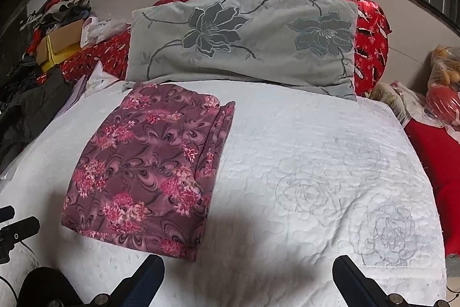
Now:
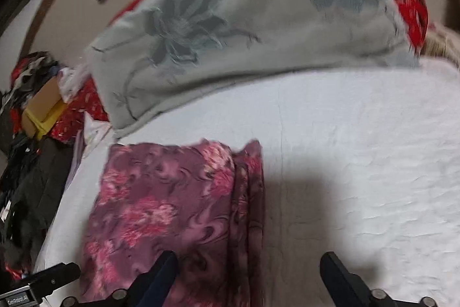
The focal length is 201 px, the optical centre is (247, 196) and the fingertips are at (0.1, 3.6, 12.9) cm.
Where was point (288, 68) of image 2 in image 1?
[264, 79]
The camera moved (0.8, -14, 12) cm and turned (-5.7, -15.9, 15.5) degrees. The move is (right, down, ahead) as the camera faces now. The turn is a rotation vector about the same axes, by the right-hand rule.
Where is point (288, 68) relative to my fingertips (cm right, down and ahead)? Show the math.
Same point in image 1: (264, 79)
Lens distortion: too large to triangulate
Depth ≈ 24.9 cm
Right of the camera ≈ 6.1 cm
Down from the camera ≈ -19.0 cm
Offset = (right, down, depth) − fingertips = (6.1, -19.0, 24.9) − (0.1, 3.6, 12.9) = (6.0, -22.6, 12.0) cm
Is that point where the fingertips would close? no
